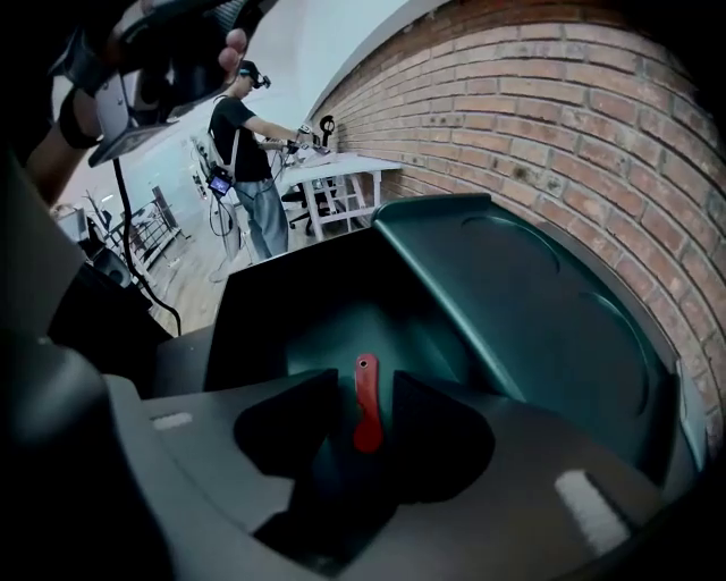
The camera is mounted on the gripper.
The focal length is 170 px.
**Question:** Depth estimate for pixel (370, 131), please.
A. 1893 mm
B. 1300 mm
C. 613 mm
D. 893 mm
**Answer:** D. 893 mm

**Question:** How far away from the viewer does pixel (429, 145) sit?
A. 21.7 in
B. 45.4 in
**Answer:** A. 21.7 in

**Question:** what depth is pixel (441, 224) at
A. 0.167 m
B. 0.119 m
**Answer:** B. 0.119 m

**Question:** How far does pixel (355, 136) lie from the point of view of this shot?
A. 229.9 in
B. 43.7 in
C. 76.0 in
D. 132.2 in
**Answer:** B. 43.7 in

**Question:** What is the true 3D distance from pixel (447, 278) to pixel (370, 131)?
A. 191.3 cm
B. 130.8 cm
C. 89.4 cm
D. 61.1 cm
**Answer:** B. 130.8 cm

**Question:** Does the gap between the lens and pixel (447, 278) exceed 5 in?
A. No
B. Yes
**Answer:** A. No

